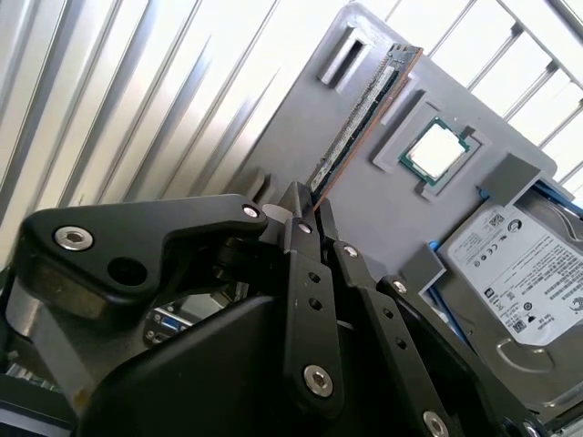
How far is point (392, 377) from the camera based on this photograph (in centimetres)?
7.1

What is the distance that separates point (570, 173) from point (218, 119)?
27.6 centimetres

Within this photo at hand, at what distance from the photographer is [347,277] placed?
0.354 ft

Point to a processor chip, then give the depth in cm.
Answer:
(436, 155), 25.3 cm

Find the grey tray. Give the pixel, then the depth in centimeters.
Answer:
[369,205], 28.2 centimeters

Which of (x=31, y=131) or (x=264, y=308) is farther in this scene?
(x=31, y=131)

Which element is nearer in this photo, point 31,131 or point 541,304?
point 541,304

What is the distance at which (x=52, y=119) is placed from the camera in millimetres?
251

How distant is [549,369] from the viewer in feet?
0.61

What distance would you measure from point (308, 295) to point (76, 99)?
242mm

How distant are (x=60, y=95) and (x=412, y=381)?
276 millimetres

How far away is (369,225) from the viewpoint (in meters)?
0.29

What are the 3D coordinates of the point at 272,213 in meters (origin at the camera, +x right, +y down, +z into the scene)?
(-0.006, -0.002, 0.130)

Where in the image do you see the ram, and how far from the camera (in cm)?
(364, 113), 13.8 cm

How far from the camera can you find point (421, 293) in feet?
0.91

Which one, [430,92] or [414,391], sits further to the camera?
[430,92]

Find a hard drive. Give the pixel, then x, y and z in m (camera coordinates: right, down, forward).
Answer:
(524, 274), at (0.145, 0.035, 0.222)

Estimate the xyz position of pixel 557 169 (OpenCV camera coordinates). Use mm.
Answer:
(206, -37, 275)

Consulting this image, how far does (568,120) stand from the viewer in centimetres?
26.2

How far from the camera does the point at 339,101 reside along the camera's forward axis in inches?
9.63

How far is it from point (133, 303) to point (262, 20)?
0.702 feet
